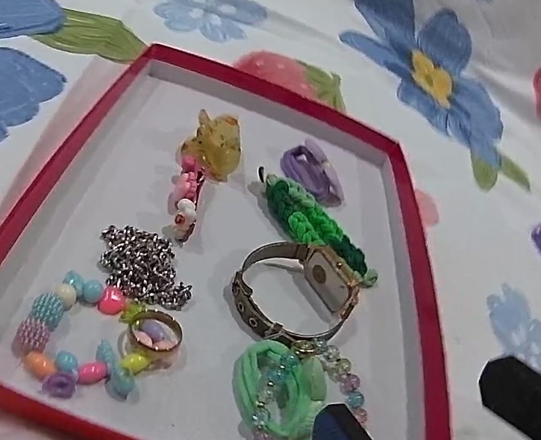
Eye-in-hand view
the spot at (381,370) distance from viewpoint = 23.1 centimeters.
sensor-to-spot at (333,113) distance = 36.3 centimeters.
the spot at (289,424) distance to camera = 17.3 centimeters.
